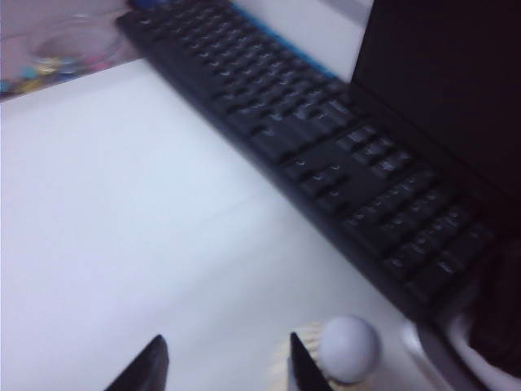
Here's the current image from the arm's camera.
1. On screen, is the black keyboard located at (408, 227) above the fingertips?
Yes.
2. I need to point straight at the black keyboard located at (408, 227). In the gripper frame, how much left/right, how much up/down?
Right: 4.2 in, down: 2.9 in.
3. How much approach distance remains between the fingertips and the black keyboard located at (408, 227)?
Around 5.9 in.
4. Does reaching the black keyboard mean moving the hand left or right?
Right.
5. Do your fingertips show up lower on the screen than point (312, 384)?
No.
